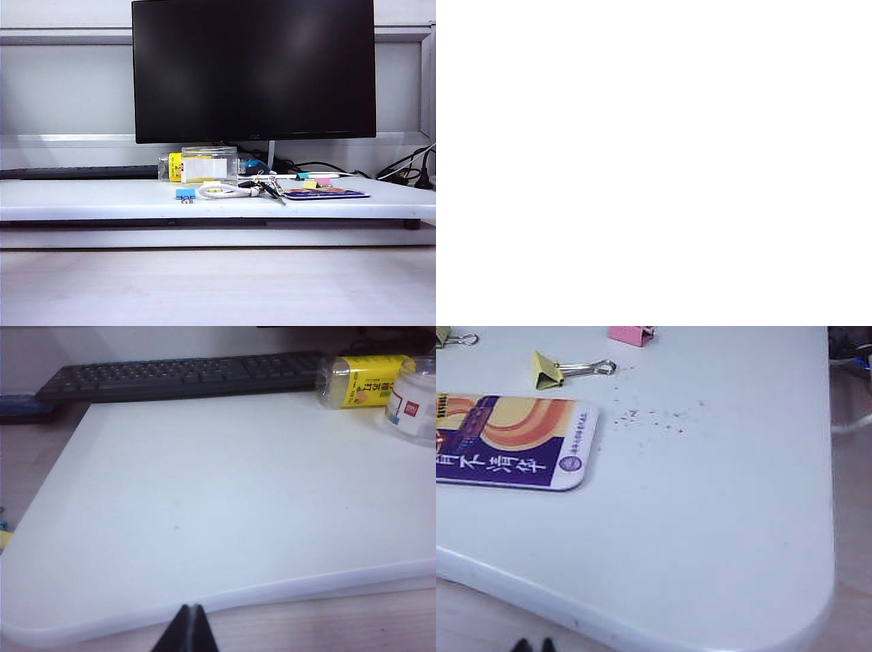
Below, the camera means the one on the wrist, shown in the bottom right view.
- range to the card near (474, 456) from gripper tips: 16.6 centimeters.
